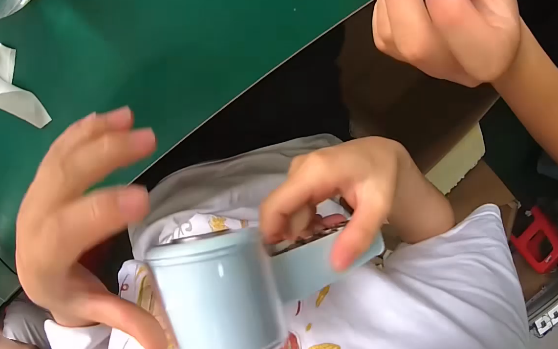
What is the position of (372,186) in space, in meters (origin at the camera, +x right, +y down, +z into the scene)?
(0.059, 0.009, 0.185)

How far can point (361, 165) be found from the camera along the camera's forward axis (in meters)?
0.187

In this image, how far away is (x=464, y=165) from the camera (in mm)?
919

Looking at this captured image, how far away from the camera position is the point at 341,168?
18.1cm

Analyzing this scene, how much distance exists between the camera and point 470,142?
34.19 inches

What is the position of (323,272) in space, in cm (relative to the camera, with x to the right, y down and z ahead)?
(2.4, 5.7, 16.4)

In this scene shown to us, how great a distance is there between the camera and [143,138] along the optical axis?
0.380ft

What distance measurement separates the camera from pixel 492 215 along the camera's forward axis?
273 mm

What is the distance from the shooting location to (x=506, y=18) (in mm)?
106

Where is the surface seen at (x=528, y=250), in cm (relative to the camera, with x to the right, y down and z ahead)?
(200.7, 74.5, 177.4)

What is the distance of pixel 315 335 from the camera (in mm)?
187

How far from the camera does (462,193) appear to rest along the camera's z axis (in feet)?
3.225
